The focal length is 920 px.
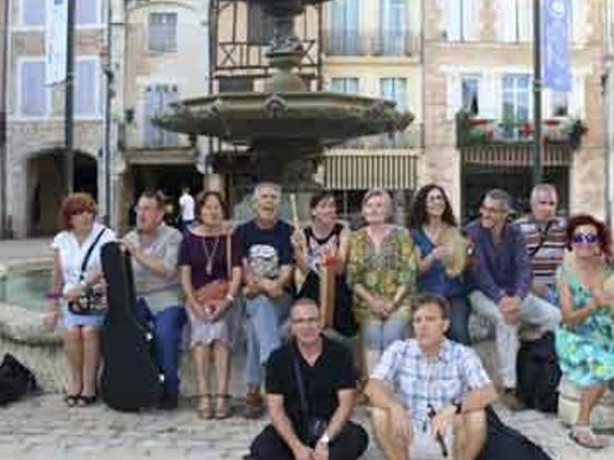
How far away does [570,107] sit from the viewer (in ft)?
116

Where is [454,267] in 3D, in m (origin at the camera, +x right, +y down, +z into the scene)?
(1.02, 0.26, 6.29)

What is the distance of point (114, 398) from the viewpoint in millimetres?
6329

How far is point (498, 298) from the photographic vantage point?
6243 mm

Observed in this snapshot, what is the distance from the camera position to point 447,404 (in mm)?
4885

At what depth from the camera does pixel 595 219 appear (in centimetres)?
576

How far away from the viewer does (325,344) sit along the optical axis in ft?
16.7

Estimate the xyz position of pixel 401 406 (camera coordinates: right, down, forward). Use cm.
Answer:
(50, 93, 484)

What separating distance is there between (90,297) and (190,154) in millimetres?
29002

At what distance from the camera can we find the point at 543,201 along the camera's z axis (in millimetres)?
6834

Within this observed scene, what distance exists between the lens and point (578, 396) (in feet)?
18.6

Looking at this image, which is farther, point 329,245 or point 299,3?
point 299,3

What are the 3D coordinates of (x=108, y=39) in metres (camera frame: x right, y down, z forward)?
(-7.54, -7.27, 35.58)

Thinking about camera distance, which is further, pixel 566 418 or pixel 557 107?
pixel 557 107

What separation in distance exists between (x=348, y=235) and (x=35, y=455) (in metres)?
2.34

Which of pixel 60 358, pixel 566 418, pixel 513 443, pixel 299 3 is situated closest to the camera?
pixel 513 443

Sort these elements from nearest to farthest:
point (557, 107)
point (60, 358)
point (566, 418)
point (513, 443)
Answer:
1. point (513, 443)
2. point (566, 418)
3. point (60, 358)
4. point (557, 107)

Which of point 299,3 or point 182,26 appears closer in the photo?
point 299,3

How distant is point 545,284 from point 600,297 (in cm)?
125

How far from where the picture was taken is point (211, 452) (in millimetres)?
5419

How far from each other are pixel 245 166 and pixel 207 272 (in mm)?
5790

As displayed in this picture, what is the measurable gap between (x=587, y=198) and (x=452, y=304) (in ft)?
101

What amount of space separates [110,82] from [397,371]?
2985cm
